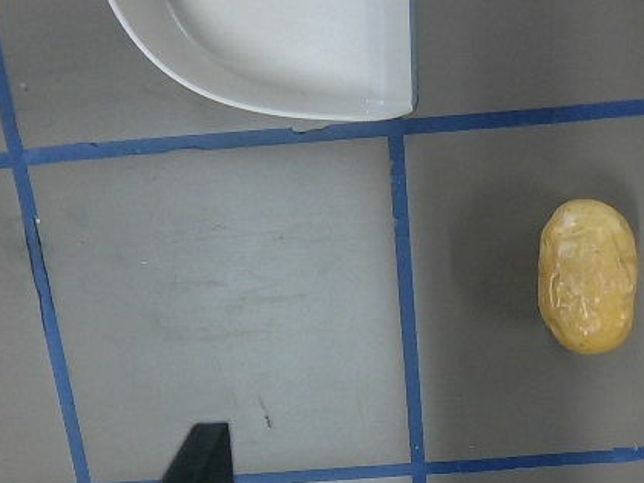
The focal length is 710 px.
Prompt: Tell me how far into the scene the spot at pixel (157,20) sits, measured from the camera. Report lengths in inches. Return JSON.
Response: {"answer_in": 18}

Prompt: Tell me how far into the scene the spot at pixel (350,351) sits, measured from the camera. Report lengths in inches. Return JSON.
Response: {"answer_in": 18}

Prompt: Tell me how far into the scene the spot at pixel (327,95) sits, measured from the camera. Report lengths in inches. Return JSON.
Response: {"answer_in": 18}

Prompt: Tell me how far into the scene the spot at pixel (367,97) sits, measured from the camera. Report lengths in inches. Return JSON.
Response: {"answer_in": 17}

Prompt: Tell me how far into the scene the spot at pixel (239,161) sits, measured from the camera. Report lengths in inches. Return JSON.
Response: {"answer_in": 18}

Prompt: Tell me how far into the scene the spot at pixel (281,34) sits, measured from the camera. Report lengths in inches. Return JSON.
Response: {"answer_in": 17}

